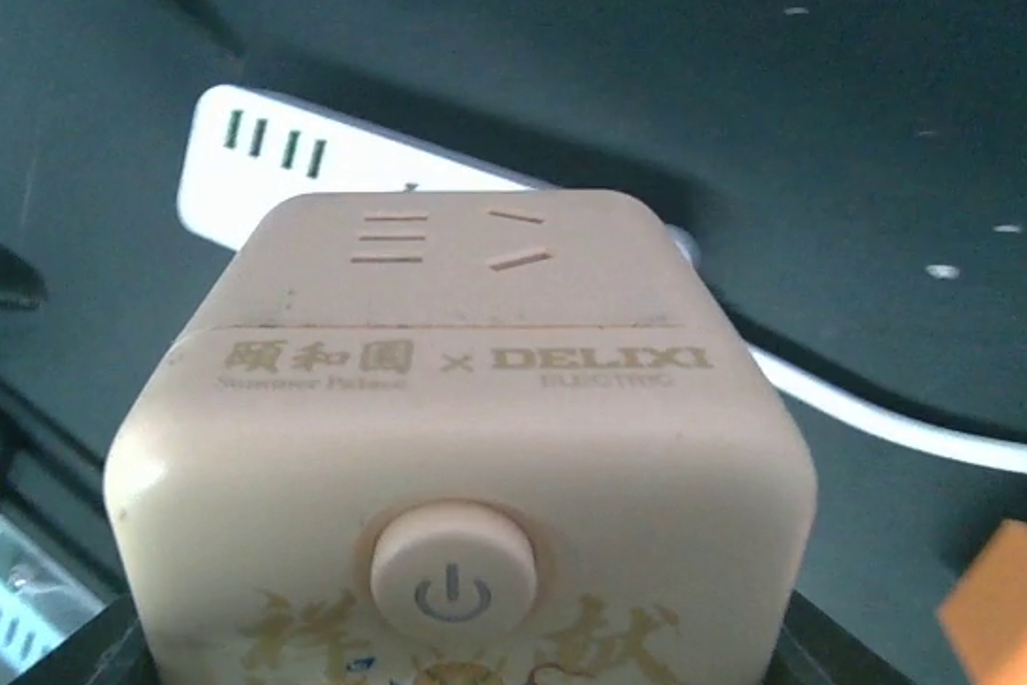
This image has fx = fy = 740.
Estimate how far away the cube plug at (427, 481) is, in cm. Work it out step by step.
Physical size ≈ 5.4 cm
Edge pixels: (104, 481), (815, 481)
Apparent size = 815 − 104 = 711 px
Depth = focal length × physical size ÷ apparent size = 740 × 5.4 ÷ 711 = 5.6 cm
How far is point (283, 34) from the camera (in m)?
0.25
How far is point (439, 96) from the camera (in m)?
0.23
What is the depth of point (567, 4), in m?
0.22
